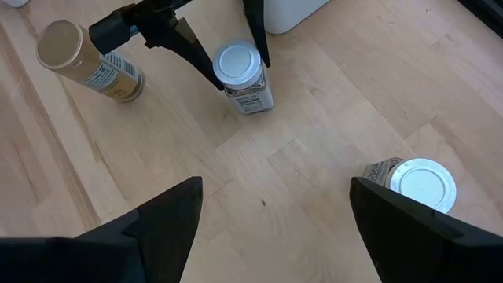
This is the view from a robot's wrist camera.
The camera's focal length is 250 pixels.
Question: Assuming the white-topped jar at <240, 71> stays put, should the cap at <420, 179> be carried down or up in the picture to reach it?
1: up
2: down
Answer: 1

Question: gripper needs to avoid the cap at <420, 179> — move left or right?
1: right
2: left
Answer: 2

Question: Moving left or right — which one takes the gripper away from the white-topped jar?
1: right
2: left
Answer: 1

Question: fingertips past the white-topped jar after moving the gripper 30 cm forward?
1: Yes
2: No
Answer: 1

